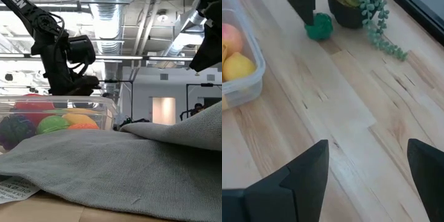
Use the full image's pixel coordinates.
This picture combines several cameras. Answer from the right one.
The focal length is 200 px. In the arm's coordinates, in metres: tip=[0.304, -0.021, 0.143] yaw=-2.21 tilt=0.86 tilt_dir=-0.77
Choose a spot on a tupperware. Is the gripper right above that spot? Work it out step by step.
Tupperware: at (246, 80)
Spot straight below the gripper: (339, 187)
Offset right in the picture ≈ -0.117 m
Offset up in the picture ≈ 0.106 m
Picture right, in the arm's axes = (cos(yaw), sin(yaw)) = (cos(-2.21), sin(-2.21)) = (-0.597, -0.803)
Picture up, in the arm's axes = (-sin(yaw), cos(yaw)) = (0.803, -0.597)
Move = offset right × picture right + offset up × picture up = -0.117 × (-0.597, -0.803) + 0.106 × (0.803, -0.597) = (0.155, 0.031) m
New position = tip + move = (0.304, -0.021) + (0.155, 0.031) = (0.459, 0.010) m
Length of the move = √(0.155² + 0.031²) = 0.158 m
Lined up (within 0.02 m)? 0.158 ≥ 0.02, so no
